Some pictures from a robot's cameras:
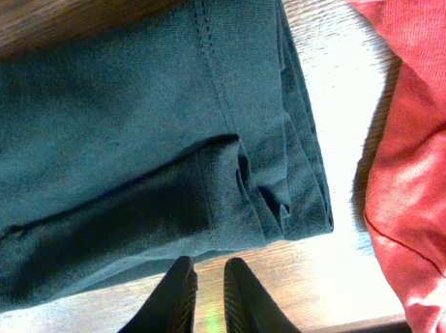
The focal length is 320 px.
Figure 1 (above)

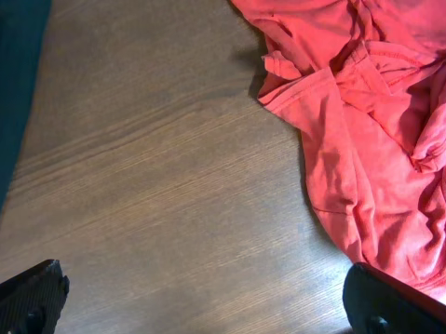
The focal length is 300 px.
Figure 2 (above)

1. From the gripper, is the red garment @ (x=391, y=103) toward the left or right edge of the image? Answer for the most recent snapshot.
Right.
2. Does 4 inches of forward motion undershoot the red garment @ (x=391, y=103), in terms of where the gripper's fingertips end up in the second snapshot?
Yes.
